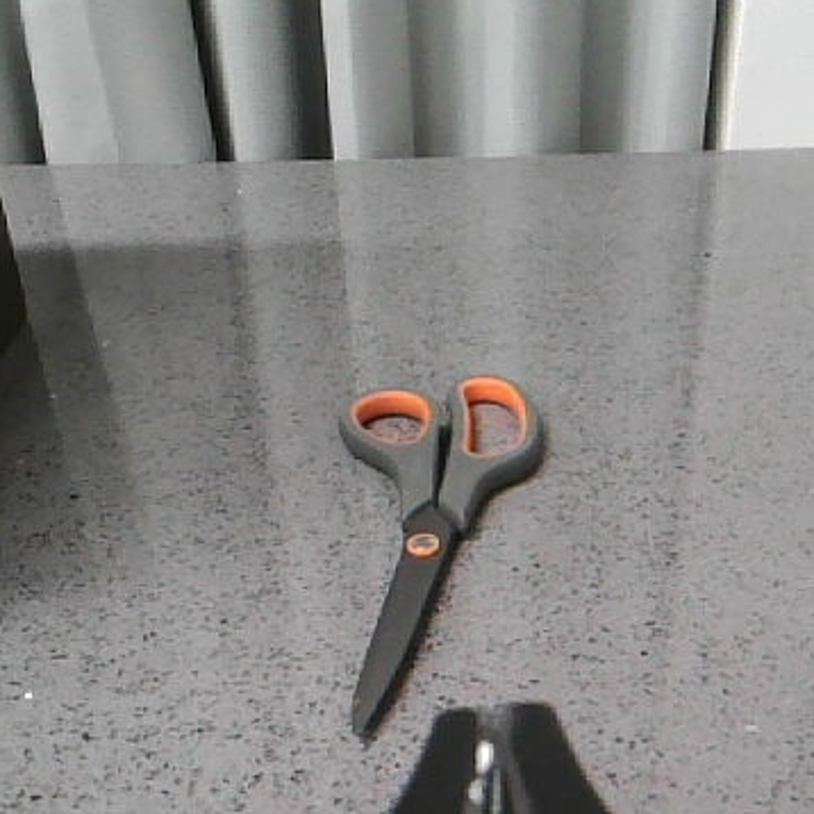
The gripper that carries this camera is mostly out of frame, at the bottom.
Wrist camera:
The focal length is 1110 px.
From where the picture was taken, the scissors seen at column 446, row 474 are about 399mm away.
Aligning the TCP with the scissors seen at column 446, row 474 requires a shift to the left.
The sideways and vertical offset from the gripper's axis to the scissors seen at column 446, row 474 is 15mm left and 66mm down.
